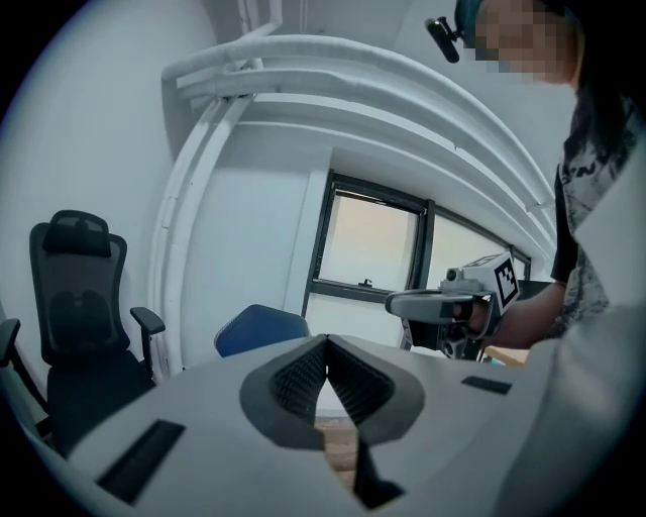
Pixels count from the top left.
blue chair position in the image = (259,327)
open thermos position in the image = not found
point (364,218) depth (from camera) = 119.3 centimetres
